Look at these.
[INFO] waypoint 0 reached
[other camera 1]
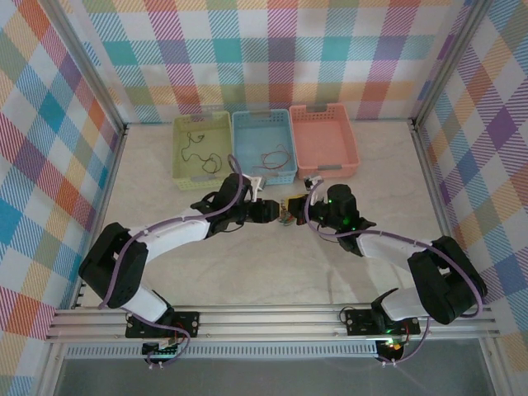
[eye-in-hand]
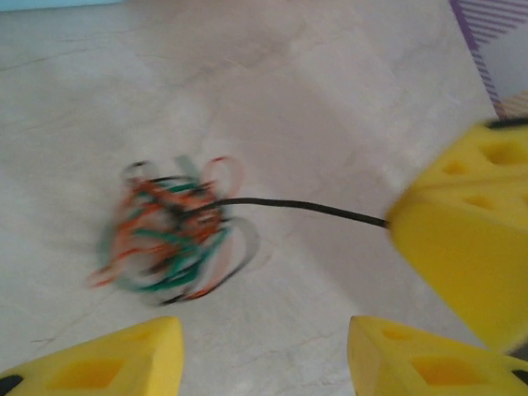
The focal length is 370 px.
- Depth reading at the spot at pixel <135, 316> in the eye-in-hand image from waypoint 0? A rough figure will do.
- 18 centimetres
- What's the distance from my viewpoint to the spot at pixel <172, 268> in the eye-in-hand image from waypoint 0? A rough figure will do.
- 20 centimetres
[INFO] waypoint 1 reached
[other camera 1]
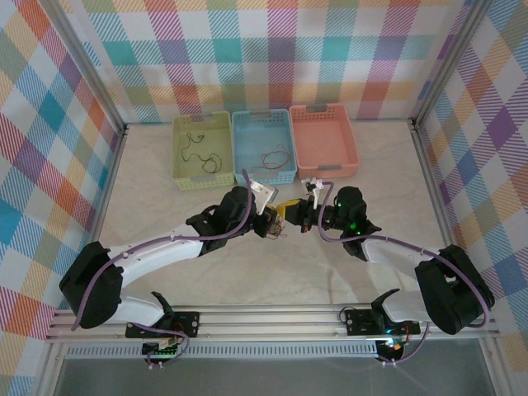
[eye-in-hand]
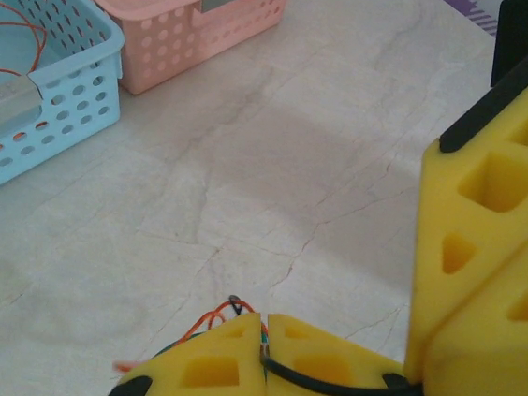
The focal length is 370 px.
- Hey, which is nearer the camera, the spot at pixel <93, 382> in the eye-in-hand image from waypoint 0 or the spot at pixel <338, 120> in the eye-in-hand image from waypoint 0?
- the spot at pixel <93, 382> in the eye-in-hand image from waypoint 0
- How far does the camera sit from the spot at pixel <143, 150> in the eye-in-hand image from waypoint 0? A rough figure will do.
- 21 centimetres
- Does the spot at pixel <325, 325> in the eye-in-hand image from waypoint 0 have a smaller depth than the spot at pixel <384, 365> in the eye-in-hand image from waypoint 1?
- no
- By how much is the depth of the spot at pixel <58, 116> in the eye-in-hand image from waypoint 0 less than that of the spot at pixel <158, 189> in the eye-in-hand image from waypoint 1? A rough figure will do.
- 9 centimetres
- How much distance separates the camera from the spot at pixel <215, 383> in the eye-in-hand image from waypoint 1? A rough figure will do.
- 7 centimetres
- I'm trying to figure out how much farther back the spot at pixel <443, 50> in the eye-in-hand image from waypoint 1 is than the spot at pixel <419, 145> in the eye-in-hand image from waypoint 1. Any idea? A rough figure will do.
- 9 centimetres
